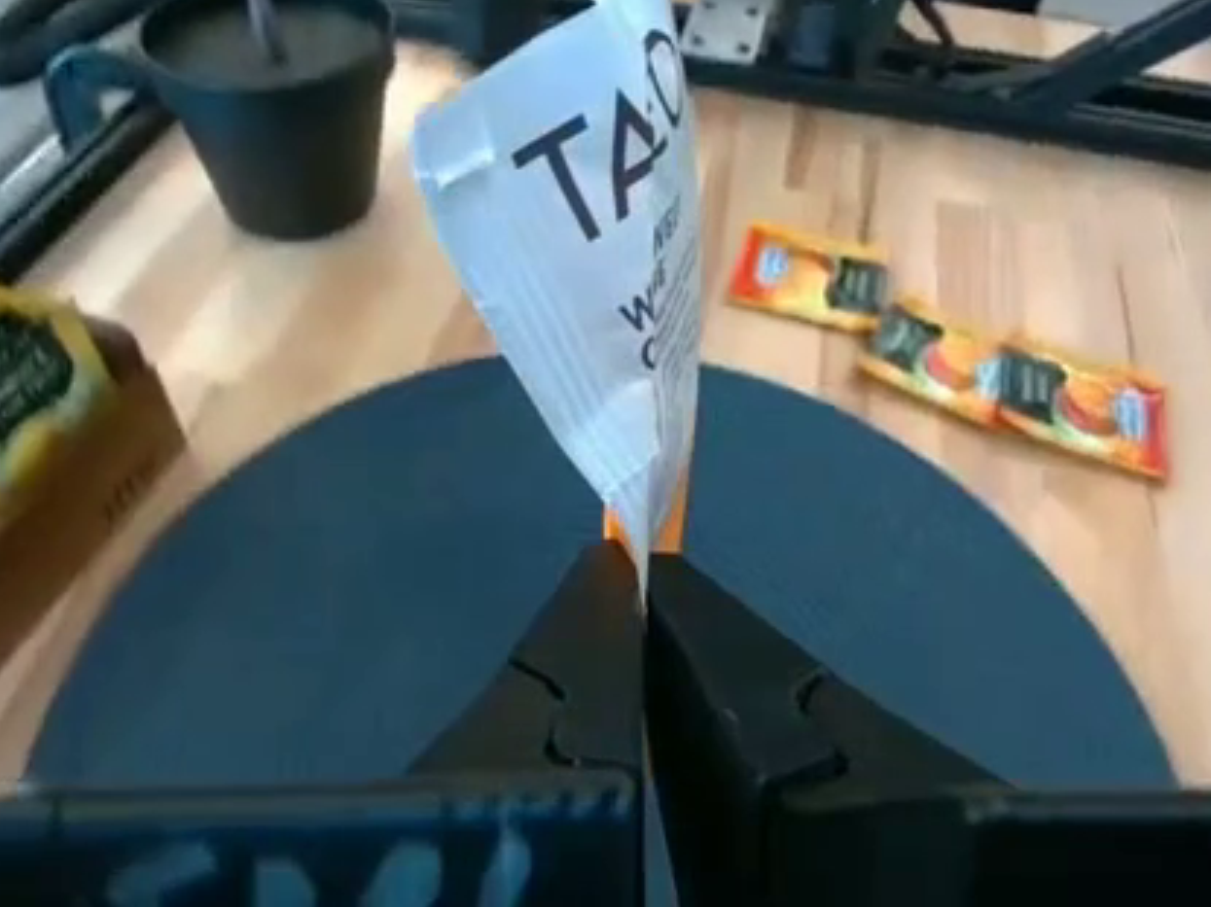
Input: What depth does the camera see the white tea sachet at?
A) 9.4 cm
B) 24.7 cm
C) 15.3 cm
D) 5.8 cm
Output: A
Input: How long is it, the white tea sachet?
A) 8.7 cm
B) 5.4 cm
Output: B
